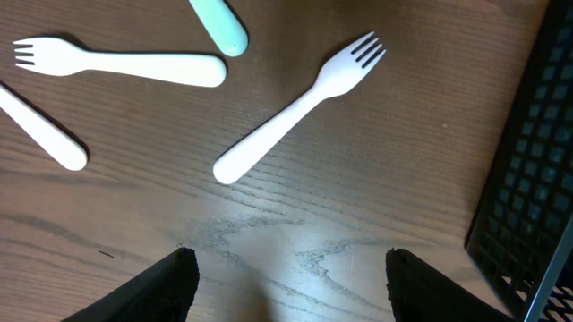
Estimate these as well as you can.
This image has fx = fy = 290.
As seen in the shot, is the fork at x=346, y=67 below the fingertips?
Nope
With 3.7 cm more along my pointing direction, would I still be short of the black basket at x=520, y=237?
Yep
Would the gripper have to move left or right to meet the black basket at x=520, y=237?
Right
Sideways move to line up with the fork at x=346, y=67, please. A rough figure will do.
4 cm right
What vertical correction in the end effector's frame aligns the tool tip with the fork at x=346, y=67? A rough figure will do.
4 cm up
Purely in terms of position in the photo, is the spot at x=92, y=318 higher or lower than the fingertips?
Lower
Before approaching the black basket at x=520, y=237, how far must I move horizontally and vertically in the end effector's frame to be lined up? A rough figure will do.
15 cm right and 5 cm down
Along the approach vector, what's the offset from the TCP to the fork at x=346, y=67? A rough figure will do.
14 cm
